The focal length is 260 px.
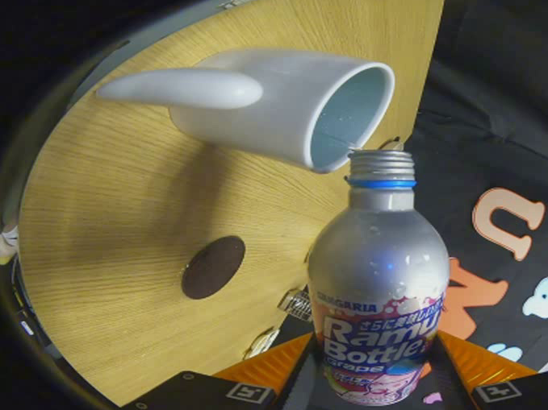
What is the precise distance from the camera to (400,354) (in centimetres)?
8.8

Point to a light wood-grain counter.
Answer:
[111, 263]

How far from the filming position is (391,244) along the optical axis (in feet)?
0.282

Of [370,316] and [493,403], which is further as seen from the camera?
[370,316]

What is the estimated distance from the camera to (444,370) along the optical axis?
0.241 feet

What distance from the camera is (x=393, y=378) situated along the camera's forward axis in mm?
91

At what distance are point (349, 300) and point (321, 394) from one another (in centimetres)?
90.7

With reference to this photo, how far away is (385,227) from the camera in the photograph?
0.090 meters

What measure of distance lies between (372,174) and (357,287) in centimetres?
5.0

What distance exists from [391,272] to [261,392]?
71mm

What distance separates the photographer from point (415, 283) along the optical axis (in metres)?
0.080

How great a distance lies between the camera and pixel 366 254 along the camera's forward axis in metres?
0.088

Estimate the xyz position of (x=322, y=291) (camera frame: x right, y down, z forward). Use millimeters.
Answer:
(18, 41, 100)

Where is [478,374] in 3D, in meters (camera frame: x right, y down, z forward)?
(0.072, 0.076, 0.055)

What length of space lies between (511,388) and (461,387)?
0.021 metres

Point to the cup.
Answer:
[295,106]

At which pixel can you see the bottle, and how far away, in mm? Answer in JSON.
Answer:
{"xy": [378, 280], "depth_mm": 83}

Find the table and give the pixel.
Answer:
[111, 206]

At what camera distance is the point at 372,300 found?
0.278 ft
